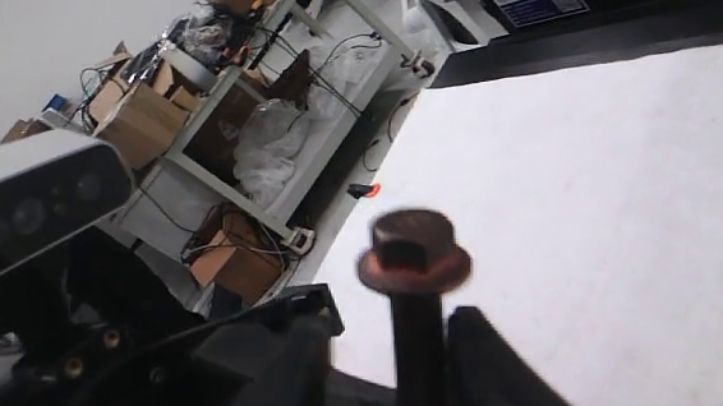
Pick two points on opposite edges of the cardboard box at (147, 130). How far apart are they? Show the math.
Physical size ~ 18.1 cm
Edges: (118, 105), (167, 147)
Size in the image = sqrt((167 - 118)**2 + (147 - 105)**2) = 65 px
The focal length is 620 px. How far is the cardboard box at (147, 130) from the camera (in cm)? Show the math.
Distance from the camera = focal length * physical size / size in the image = 620 * 18.1 / 65 = 172.6 cm
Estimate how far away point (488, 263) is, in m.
0.502
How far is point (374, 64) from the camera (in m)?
2.252
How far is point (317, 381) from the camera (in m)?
0.105
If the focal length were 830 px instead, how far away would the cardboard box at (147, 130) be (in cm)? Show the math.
Distance from the camera = focal length * physical size / size in the image = 830 * 18.1 / 65 = 231.1 cm
